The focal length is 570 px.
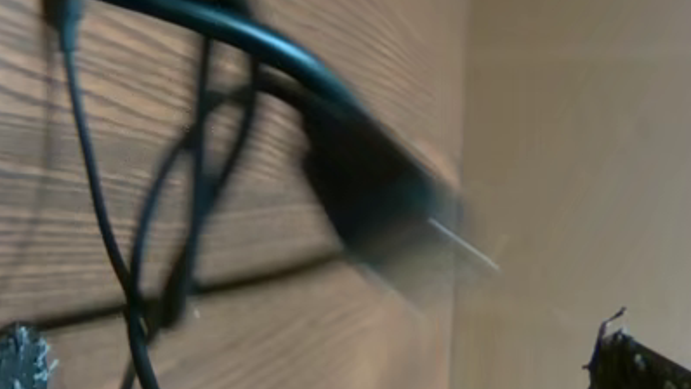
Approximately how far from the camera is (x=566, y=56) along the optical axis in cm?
81.6

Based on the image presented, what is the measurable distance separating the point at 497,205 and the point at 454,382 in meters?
0.276

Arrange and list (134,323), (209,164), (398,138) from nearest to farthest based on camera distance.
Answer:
(134,323) < (209,164) < (398,138)

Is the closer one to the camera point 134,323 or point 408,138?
point 134,323

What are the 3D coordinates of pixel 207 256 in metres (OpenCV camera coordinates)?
(-0.077, 0.034, 0.313)

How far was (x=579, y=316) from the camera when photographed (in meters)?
0.806

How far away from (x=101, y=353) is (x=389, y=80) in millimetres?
396

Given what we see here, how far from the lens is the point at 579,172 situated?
80.7cm

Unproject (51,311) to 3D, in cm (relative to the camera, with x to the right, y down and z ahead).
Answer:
(-11.7, 4.7, 22.3)

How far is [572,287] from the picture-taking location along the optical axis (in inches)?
31.91

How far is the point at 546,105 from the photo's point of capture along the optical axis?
2.712ft

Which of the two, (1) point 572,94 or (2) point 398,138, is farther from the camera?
(1) point 572,94

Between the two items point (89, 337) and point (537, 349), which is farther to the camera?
point (537, 349)

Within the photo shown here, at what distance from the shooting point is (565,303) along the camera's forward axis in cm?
81.3

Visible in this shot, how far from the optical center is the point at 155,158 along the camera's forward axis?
0.888 ft

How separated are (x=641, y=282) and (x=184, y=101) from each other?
705 mm

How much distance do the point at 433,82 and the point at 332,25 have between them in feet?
0.976

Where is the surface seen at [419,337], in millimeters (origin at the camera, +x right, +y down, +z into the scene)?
(89, 174, 703)

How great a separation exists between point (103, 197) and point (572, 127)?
0.719m

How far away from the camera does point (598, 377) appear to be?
0.096m

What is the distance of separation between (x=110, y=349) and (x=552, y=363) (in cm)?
71.3

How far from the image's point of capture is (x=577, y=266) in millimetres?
807

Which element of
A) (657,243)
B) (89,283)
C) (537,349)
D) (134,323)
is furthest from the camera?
(537,349)
